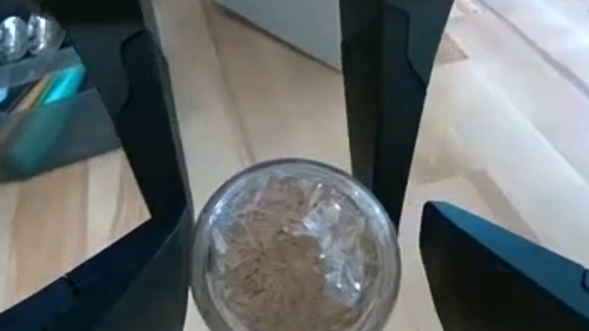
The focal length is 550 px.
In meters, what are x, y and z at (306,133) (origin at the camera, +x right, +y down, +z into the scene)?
(0.007, -0.020, 0.338)

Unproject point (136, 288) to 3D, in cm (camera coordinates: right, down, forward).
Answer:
(-2.2, 1.7, 7.4)

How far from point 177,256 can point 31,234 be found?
0.790 ft

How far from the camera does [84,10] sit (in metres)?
0.10

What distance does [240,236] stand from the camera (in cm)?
9.6

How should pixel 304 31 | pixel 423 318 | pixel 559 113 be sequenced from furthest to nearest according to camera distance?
pixel 304 31, pixel 559 113, pixel 423 318

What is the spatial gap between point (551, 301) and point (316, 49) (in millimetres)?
316

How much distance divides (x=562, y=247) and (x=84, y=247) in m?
0.24

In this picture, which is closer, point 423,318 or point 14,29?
point 423,318

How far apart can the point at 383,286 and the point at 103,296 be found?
48 millimetres

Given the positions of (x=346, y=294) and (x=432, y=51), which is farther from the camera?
(x=432, y=51)

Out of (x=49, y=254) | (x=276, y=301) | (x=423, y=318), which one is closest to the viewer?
(x=276, y=301)

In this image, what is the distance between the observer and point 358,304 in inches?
3.69

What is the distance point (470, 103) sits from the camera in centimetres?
34.7

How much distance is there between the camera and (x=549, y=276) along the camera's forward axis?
0.08 m

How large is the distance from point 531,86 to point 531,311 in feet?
1.01

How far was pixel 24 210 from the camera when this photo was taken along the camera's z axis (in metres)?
0.31

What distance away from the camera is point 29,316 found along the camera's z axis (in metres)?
0.06

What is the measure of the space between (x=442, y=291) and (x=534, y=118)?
0.26 metres

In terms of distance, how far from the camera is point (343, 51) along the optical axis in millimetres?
144

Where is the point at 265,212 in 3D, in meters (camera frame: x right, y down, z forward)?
(-0.005, 0.008, 0.098)

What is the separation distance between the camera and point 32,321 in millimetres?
62

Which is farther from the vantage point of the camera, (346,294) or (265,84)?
(265,84)
